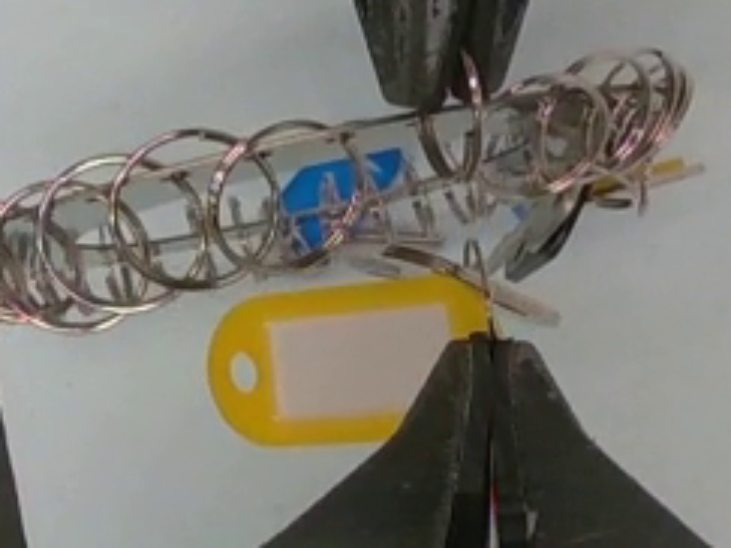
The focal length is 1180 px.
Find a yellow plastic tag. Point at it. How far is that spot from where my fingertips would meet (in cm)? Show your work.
Where the fingertips would meet: at (491, 361), depth: about 14.9 cm
Yellow plastic tag: at (311, 368), depth: about 16.4 cm
Forward = object depth - fingertip depth = 16.4 - 14.9 = 1.5 cm
Right of the fingertips: about -2.5 cm
Down from the fingertips: about 0.3 cm
Straight-line distance = sqrt(forward^2 + right^2 + down^2) = sqrt(1.5^2 + (-2.5)^2 + 0.3^2) = 2.9 cm
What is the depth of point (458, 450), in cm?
10.3
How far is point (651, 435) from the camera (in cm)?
35.0
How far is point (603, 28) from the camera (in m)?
0.364
